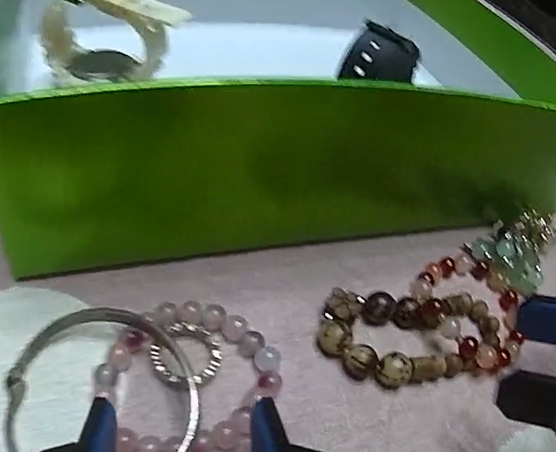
Depth estimate for the black watch at pixel x=377, y=54, please.
Options: 0.070 m | 0.042 m | 0.193 m | 0.116 m
0.193 m
Depth estimate for the open green box at pixel x=260, y=175, please.
Options: 0.695 m | 0.324 m | 0.151 m
0.151 m
Depth estimate for the cream watch at pixel x=103, y=34, please.
Options: 0.276 m | 0.575 m
0.276 m
